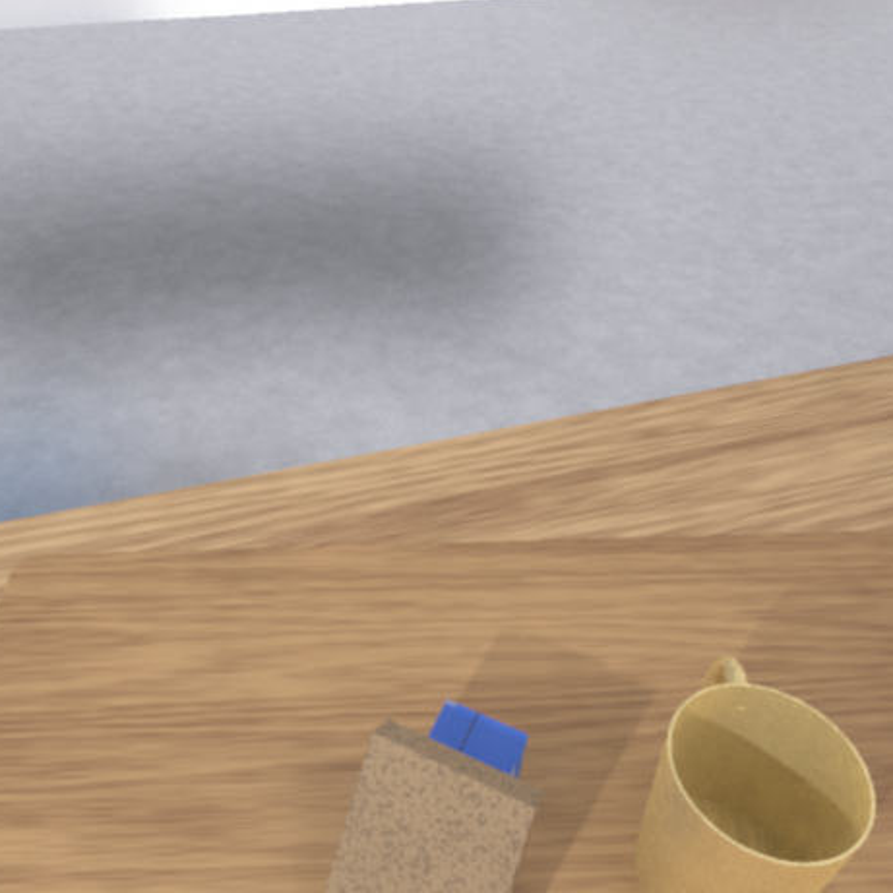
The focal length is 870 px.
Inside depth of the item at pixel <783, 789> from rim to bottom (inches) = 3.7
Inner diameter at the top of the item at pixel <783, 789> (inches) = 3.2
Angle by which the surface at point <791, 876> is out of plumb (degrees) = 2
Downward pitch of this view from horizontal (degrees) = 40
